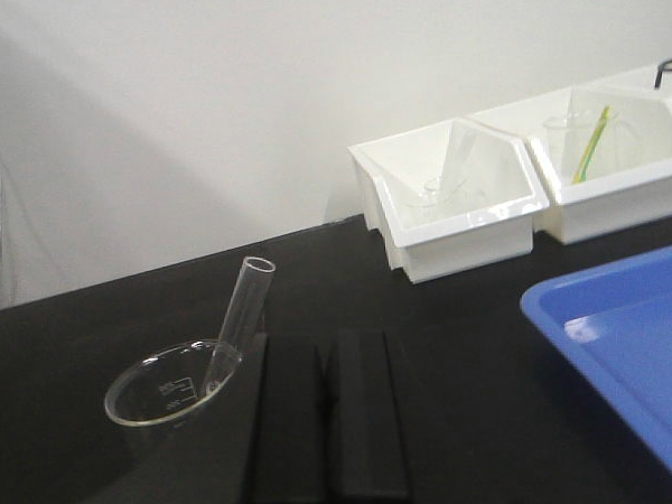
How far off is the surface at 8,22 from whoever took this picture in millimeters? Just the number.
677
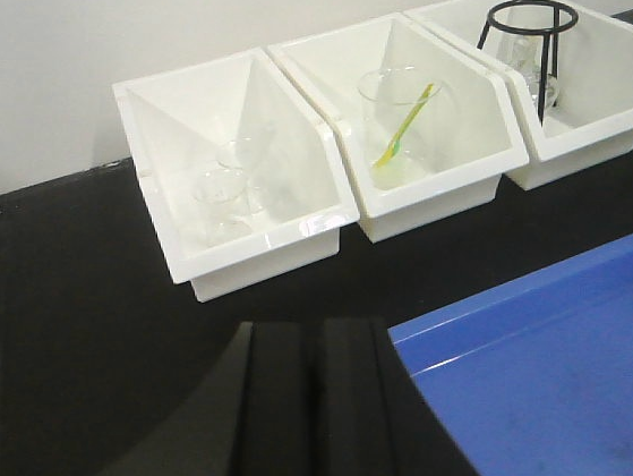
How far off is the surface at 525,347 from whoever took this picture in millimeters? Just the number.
409
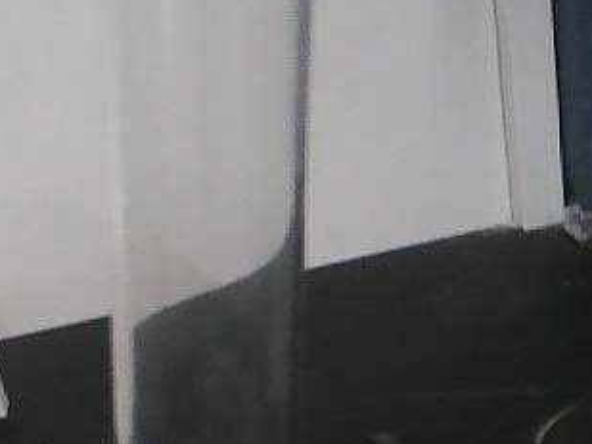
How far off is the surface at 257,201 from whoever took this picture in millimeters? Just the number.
89
